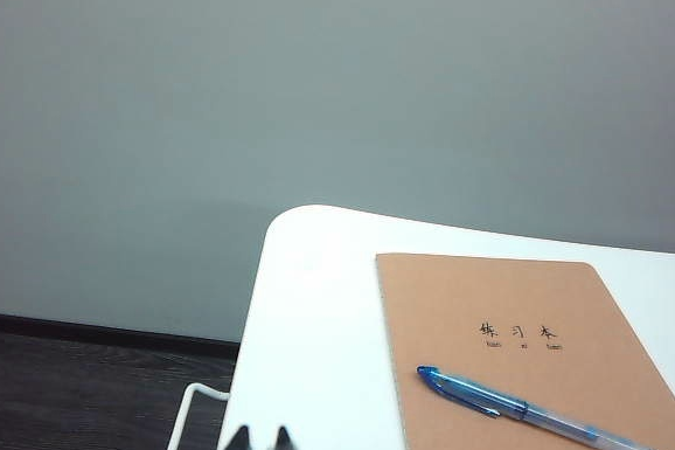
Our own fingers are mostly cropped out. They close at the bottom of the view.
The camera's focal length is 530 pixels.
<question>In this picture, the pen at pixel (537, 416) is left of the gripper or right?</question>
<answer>The answer is right.</answer>
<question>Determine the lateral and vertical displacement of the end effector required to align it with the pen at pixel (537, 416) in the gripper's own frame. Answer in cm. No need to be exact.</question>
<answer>Move 14 cm right and 17 cm down.</answer>
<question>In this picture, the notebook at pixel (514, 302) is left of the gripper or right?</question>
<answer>The answer is right.</answer>
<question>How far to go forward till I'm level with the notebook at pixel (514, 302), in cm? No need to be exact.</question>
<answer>About 26 cm, forward only.</answer>
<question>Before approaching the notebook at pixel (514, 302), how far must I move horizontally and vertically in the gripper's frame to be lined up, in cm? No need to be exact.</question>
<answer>Go 16 cm right and 16 cm down.</answer>
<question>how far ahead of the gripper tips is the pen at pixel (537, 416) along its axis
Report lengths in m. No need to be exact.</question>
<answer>Looks like 0.16 m.</answer>
